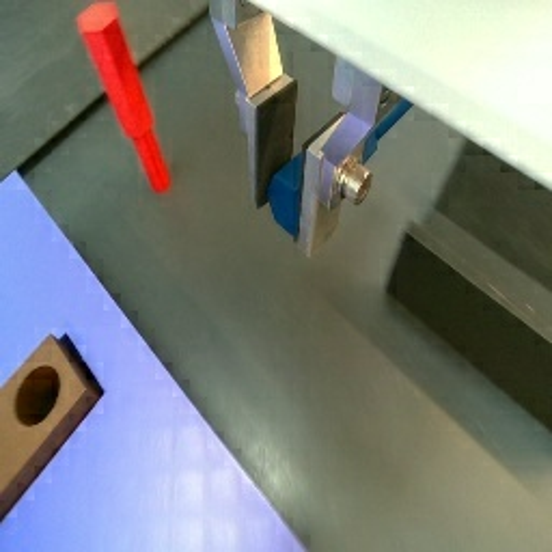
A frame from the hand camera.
Operator: Tell me whether point (48, 404) is closer to the camera than point (522, 104). (yes/no)
Robot: no
Operator: What's the camera's distance to point (527, 505)?
Robot: 16.7 cm
Operator: Tell me the distance between the camera and point (35, 518).
Robot: 13.1 cm
Operator: I need to know if point (290, 382) is closer than 10 cm to the camera. (yes/no)
Robot: no
